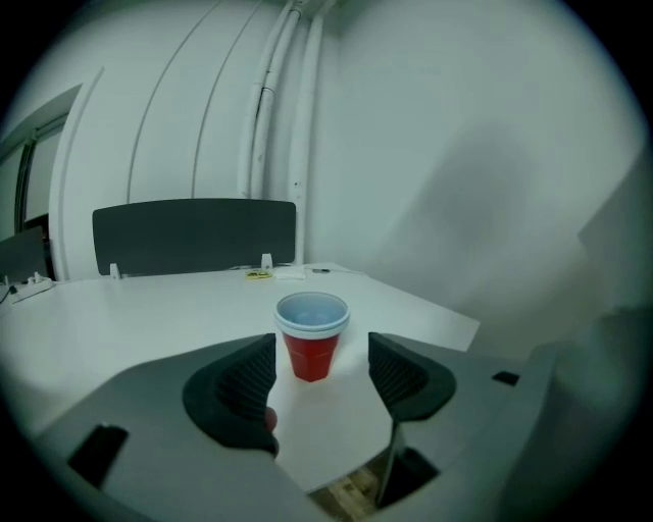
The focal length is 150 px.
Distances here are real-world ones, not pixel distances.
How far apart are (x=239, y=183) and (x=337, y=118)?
69.8 centimetres

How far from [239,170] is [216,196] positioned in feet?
0.484

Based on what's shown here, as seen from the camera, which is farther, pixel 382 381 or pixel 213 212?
pixel 213 212

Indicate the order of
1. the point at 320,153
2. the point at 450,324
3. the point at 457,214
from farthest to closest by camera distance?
the point at 320,153 > the point at 457,214 > the point at 450,324

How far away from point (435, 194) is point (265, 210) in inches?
22.31

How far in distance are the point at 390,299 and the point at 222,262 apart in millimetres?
545

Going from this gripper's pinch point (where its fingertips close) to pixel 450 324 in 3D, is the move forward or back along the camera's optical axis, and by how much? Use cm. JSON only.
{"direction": "forward", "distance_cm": 12.7}

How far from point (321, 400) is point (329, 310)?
0.308ft

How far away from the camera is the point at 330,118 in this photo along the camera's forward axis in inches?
27.34

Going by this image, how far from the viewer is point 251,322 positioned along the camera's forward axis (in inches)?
9.61

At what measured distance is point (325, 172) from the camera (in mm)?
753

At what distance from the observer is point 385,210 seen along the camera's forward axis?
1.864 feet

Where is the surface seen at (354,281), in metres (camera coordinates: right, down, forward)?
(0.088, 0.070, 0.480)

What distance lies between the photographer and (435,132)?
35.1 centimetres

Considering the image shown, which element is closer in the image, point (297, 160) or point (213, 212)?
point (213, 212)

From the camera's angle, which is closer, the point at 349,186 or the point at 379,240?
the point at 379,240

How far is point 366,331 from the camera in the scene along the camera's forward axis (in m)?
0.237

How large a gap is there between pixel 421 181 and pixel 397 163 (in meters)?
0.131

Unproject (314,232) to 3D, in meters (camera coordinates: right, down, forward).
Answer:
(-0.062, -0.140, 0.794)

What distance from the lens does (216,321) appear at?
0.757ft

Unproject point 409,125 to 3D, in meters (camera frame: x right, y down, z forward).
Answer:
(0.304, -0.493, 0.418)

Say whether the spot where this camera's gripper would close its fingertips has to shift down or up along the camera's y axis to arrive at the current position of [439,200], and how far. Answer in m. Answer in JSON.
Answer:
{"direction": "up", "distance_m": 0.234}

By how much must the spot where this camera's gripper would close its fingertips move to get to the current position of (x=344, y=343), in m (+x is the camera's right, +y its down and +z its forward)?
(0.018, 0.070, 0.101)

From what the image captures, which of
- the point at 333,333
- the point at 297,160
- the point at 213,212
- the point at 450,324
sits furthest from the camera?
the point at 297,160

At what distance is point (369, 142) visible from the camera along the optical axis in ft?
1.910

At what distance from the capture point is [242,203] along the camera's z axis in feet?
1.551

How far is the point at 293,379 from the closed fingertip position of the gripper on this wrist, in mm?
99
